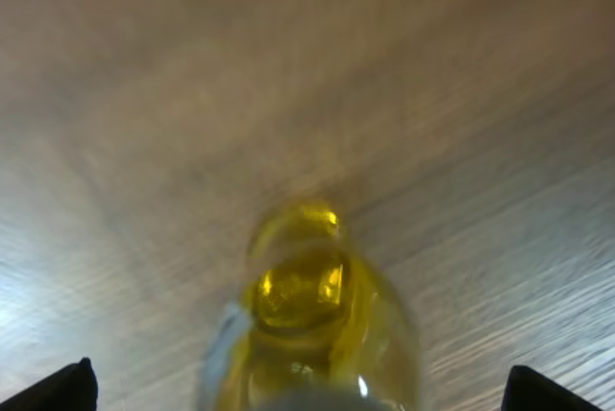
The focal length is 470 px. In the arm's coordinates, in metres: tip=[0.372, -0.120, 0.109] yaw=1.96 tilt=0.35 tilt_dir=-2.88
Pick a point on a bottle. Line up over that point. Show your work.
Bottle: pixel (308, 395)
Where the gripper would land: (287, 271)
Gap right in the image ≈ 0.011 m
Gap up in the image ≈ -0.058 m
Image right, in the arm's axes = (cos(yaw), sin(yaw)) = (cos(1.96), sin(1.96)) = (-0.379, 0.925)
Image up, in the arm's axes = (-sin(yaw), cos(yaw)) = (-0.925, -0.379)
Move = gap right × image right + gap up × image up = 0.011 × (-0.379, 0.925) + (-0.058) × (-0.925, -0.379) = (0.049, 0.032) m
New position = tip + move = (0.372, -0.120) + (0.049, 0.032) = (0.421, -0.088) m
Distance to move = √(0.049² + 0.032²) = 0.059 m
Lined up to begin with (within 0.02 m)? 0.059 ≥ 0.02, so no
